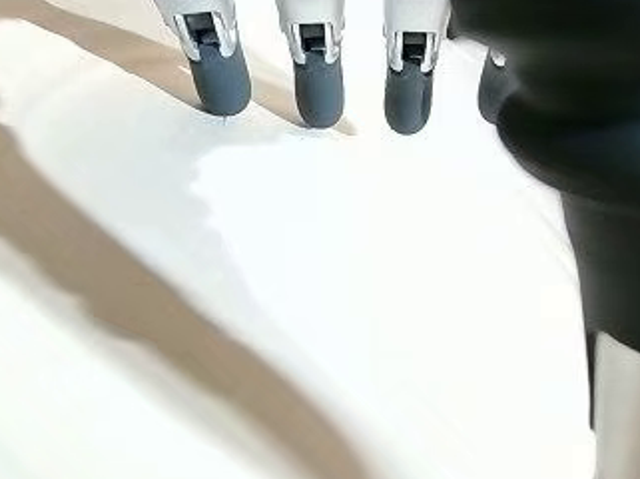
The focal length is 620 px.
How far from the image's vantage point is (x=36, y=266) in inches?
5.40

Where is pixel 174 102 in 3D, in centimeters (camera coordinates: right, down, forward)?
(-4.1, -3.9, 18.4)

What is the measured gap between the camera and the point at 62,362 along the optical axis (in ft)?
0.42

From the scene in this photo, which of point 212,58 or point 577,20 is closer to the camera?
point 577,20

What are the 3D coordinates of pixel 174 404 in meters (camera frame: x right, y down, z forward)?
(-0.030, 0.034, 0.130)

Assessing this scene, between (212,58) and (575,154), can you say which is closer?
(575,154)

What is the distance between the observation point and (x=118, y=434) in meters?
0.12

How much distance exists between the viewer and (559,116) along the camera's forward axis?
0.188ft

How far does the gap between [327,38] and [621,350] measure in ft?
0.37

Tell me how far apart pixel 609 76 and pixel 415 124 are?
0.13m

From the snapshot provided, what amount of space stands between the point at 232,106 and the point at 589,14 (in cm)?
14.1

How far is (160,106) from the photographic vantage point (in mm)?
181

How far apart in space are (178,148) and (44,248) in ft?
0.16

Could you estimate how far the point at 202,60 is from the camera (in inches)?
6.13

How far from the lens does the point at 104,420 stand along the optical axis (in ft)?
0.40

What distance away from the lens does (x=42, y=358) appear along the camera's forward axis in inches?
4.93

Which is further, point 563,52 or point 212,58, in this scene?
point 212,58
